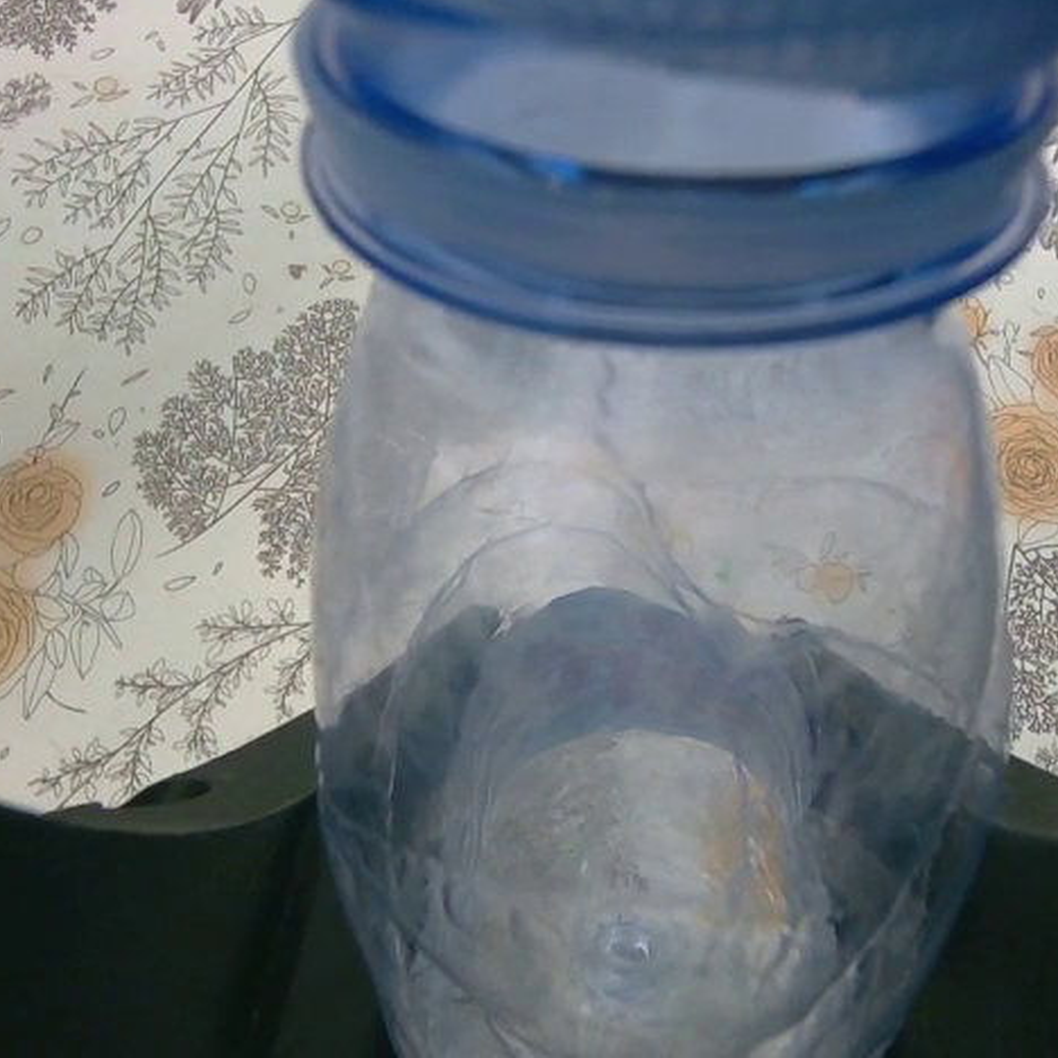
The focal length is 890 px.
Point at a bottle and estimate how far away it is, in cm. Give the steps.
Location: (566, 389)
Opposite edges: (317, 515), (995, 515)
Size in pixels = 995 - 317 = 678 px
Actual size ≈ 21.4 cm
Distance from the camera = focal length · actual size / size in pixels = 890 · 21.4 / 678 = 28.1 cm
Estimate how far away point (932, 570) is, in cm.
28.1
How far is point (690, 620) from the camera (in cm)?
27.2
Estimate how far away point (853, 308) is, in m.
0.31
